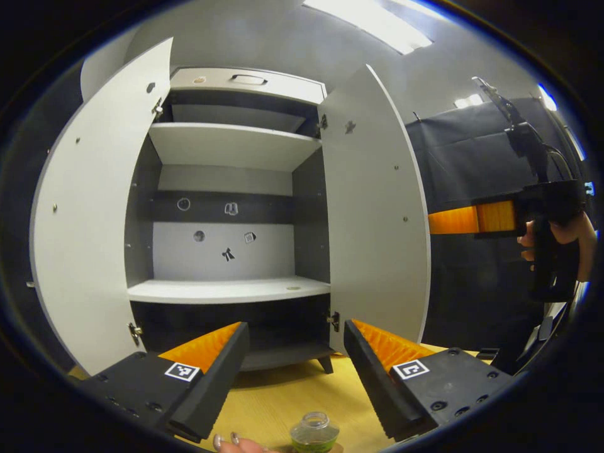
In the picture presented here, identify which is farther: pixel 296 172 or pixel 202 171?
pixel 296 172

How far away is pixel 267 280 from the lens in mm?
612

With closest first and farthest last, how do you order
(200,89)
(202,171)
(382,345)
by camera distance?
(382,345)
(200,89)
(202,171)

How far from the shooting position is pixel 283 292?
0.434 metres

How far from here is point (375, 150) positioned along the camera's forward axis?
34.2 cm

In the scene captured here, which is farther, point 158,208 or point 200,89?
point 158,208

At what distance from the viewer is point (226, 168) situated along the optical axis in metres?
0.671

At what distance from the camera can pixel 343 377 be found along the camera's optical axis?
1.352ft

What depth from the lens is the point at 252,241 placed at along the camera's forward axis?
26.92 inches

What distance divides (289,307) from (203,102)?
866 mm

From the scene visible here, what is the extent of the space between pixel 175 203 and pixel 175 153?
0.191 m

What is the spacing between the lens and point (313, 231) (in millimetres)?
604

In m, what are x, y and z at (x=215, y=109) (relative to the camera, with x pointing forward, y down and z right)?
(0.529, -0.451, -0.288)

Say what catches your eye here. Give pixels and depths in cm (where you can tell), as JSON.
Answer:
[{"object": "white cabinet", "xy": [226, 289], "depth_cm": 45.0}, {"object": "small clear bottle", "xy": [314, 433]}]

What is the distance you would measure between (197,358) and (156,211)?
0.651 m

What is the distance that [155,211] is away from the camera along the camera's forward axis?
544mm

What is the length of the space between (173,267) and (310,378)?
1.913ft

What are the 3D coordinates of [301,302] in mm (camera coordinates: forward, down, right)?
(636, 290, -2)
